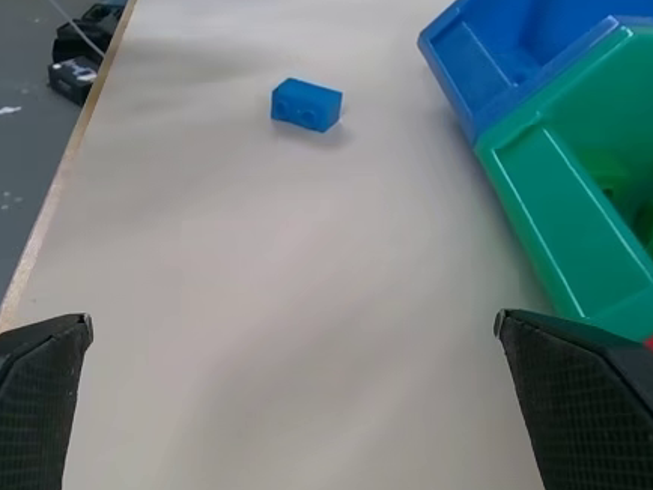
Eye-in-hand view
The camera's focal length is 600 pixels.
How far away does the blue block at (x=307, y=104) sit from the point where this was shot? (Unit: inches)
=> It's 11.4 in away.
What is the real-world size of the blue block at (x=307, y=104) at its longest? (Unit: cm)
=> close to 3.7 cm
